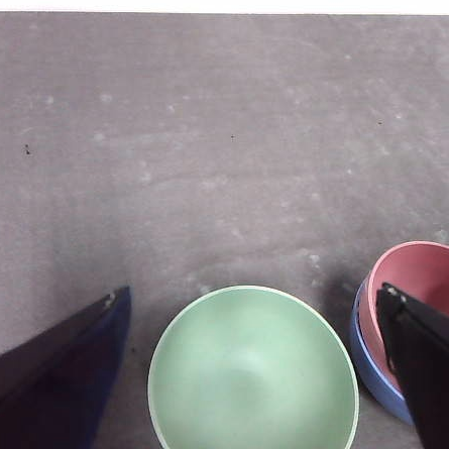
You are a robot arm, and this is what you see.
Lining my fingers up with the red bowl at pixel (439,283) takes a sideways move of 168 millimetres to the right.
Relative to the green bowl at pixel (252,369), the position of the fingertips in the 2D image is higher.
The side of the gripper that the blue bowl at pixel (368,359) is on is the right.
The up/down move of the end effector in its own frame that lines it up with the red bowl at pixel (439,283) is 140 millimetres down.
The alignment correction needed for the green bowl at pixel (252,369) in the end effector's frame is 2 millimetres to the left and 194 millimetres down.
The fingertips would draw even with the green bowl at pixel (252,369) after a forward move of 203 millimetres.
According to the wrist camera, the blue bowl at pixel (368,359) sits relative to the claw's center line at 166 millimetres down.
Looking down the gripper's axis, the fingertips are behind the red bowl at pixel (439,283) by 254 millimetres.
